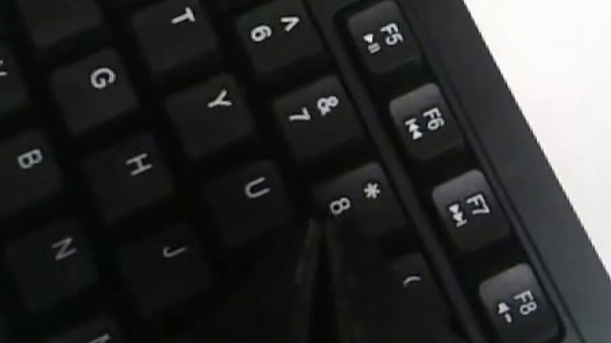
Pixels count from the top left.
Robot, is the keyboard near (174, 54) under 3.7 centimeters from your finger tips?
no
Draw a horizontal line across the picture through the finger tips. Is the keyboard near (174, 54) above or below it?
above
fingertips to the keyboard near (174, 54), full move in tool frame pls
left: 2.8 centimeters, up: 3.9 centimeters and forward: 2.5 centimeters
